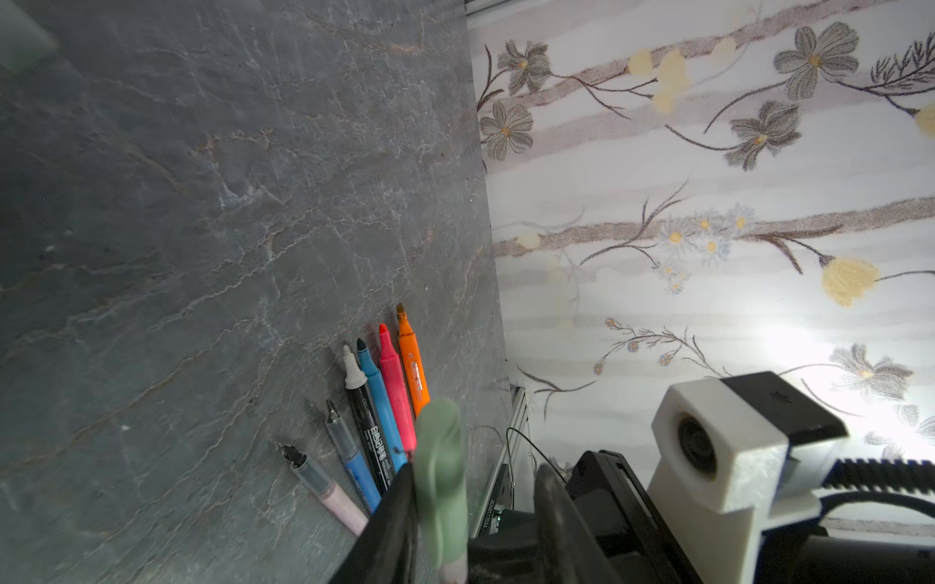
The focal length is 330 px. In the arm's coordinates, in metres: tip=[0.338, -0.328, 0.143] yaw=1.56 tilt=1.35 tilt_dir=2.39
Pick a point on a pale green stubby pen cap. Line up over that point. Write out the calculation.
Pale green stubby pen cap: at (436, 481)
Going straight down, the gripper lands at: (182, 456)
Error right in the image ~ -0.016 m, after correcting for the viewing angle (in raw pixels, the point is right of the landing spot)
Error up in the image ~ 0.001 m
Image right, in the arm's axes = (cos(yaw), sin(yaw)) = (cos(1.56), sin(1.56)) = (0.011, 1.000)
Image up, in the arm's axes = (-sin(yaw), cos(yaw)) = (-1.000, 0.011)
Move = error right * image right + error up * image up = -0.016 * (0.011, 1.000) + 0.001 * (-1.000, 0.011) = (-0.001, -0.016) m
New position = tip + move = (0.338, -0.328) + (-0.001, -0.016) = (0.337, -0.344) m
Length of the move = sqrt((-0.001)**2 + (-0.016)**2) = 0.016 m
Lined up before moving (within 0.02 m)? 0.016 < 0.02, so yes
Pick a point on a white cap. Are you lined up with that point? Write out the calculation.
White cap: at (355, 380)
Going straight down, the gripper lands at: (182, 456)
Error right in the image ~ 0.088 m
Error up in the image ~ 0.035 m
Image right, in the arm's axes = (cos(yaw), sin(yaw)) = (cos(1.56), sin(1.56)) = (0.011, 1.000)
Image up, in the arm's axes = (-sin(yaw), cos(yaw)) = (-1.000, 0.011)
Move = error right * image right + error up * image up = 0.088 * (0.011, 1.000) + 0.035 * (-1.000, 0.011) = (-0.034, 0.088) m
New position = tip + move = (0.338, -0.328) + (-0.034, 0.088) = (0.304, -0.240) m
Length of the move = sqrt((-0.034)**2 + 0.088**2) = 0.094 m
Lined up (within 0.02 m)? 0.094 >= 0.02, so no
